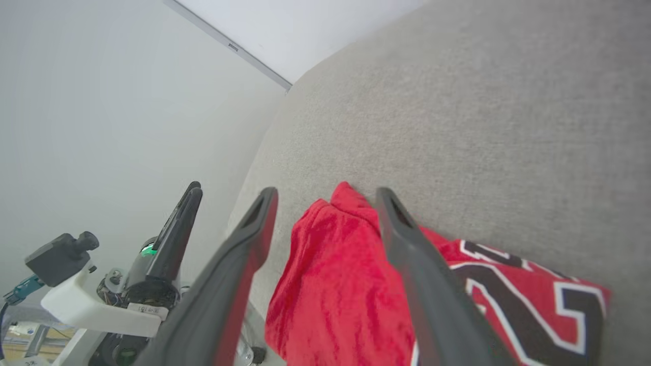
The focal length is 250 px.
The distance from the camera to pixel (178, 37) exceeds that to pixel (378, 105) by 0.550 meters.
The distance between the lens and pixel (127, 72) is 0.785 meters.
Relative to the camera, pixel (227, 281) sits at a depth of 0.066 meters.
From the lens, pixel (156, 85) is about 0.839 meters away.
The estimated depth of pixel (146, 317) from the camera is 0.196 meters.
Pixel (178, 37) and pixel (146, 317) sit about 0.967 meters from each other.
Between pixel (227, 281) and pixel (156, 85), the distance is 1.014 meters.
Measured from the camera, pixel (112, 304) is 0.196 meters away.
